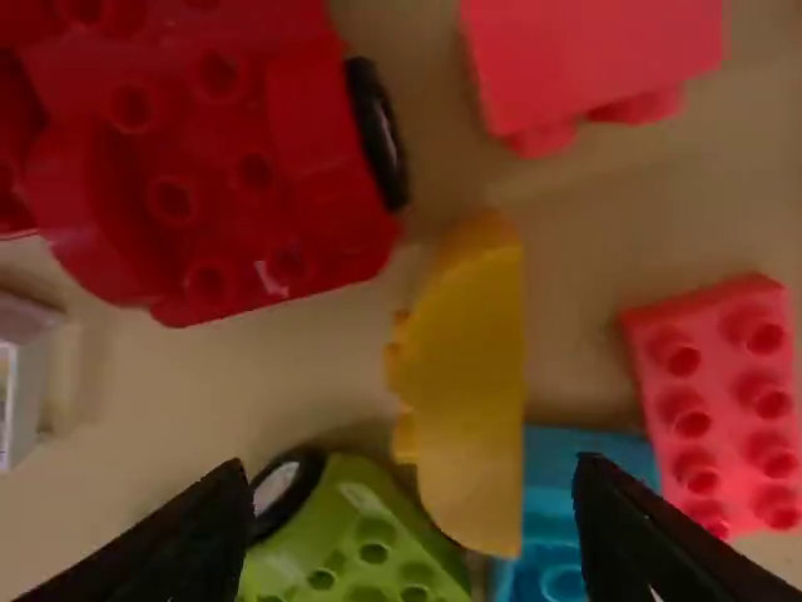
Q: What's the left-right and up-down distance between where the gripper is pointing and the curved yellow block at (470, 389)? Reply in plain English.
A: Needs 0.4 inches to the right and 0.8 inches up to point at the curved yellow block at (470, 389).
